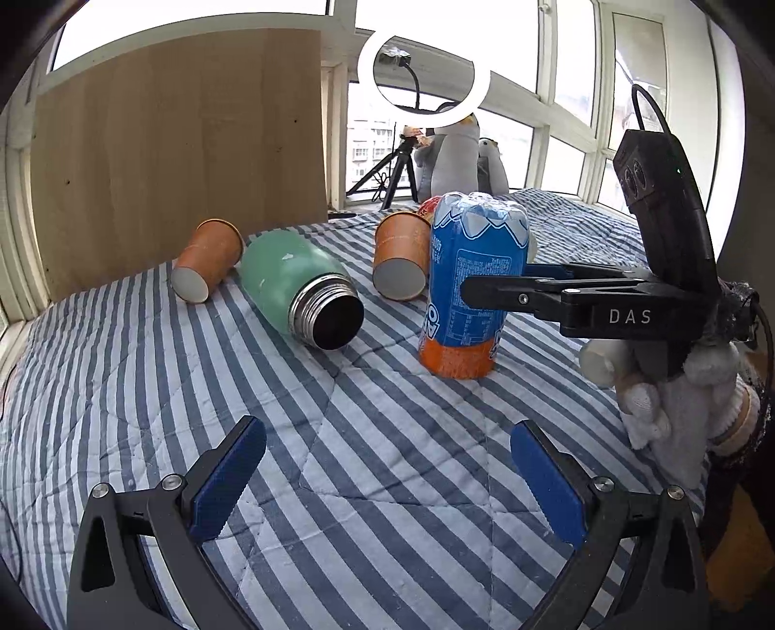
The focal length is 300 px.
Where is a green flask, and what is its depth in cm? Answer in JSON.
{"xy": [300, 287], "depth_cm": 20.3}
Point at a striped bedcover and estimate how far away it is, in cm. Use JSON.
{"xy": [386, 508], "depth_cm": 13.6}
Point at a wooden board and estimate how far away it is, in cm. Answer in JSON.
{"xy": [168, 136], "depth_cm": 29.2}
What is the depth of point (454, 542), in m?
0.120
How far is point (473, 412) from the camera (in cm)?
19.2
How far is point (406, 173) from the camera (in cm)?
65.5
